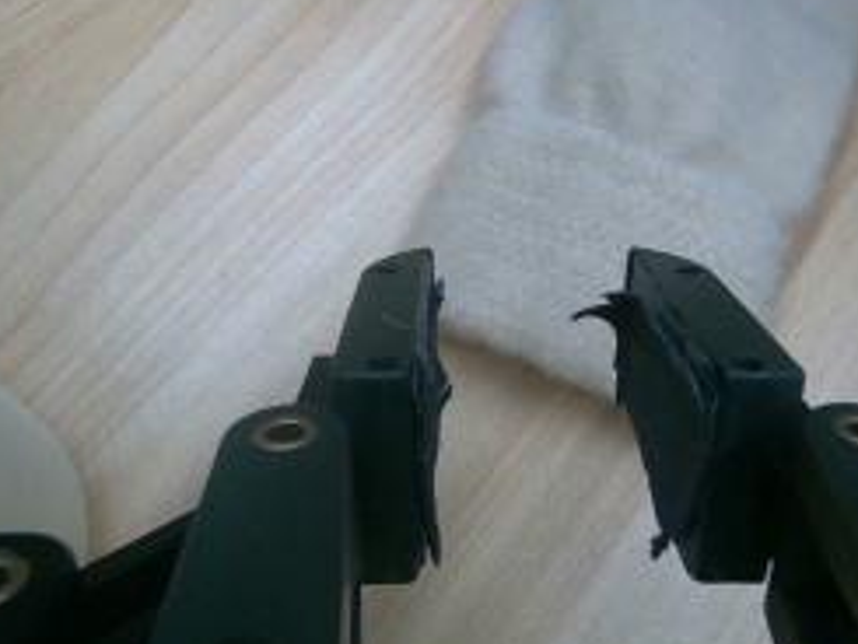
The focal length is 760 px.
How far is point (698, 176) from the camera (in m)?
0.167
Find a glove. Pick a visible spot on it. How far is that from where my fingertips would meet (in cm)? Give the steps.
Where the fingertips would meet: at (513, 296), depth ≈ 10.8 cm
Glove: at (667, 82), depth ≈ 17.3 cm
Forward = object depth − fingertip depth = 17.3 − 10.8 = 6.5 cm
Right of the fingertips ≈ 3.8 cm
Down from the fingertips ≈ -5.2 cm
Straight-line distance = √(forward² + right² + down²) = √(6.5² + 3.8² + (-5.2)²) = 9.2 cm
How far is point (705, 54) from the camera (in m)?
0.180
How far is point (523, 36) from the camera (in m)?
0.188
